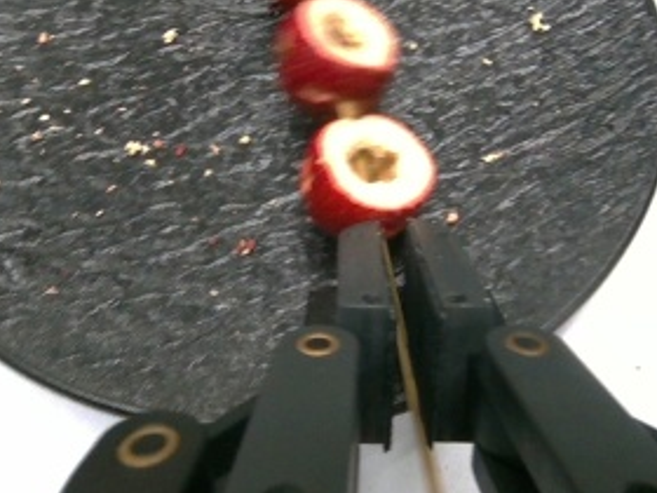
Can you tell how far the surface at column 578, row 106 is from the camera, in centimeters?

roughly 13.3 cm

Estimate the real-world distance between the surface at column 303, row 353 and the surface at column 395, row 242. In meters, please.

roughly 0.044 m

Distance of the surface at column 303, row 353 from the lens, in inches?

roughly 2.7 in

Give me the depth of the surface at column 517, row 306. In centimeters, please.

roughly 11.1 cm

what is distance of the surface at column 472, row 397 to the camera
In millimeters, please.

roughly 76 mm

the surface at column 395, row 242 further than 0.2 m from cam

no

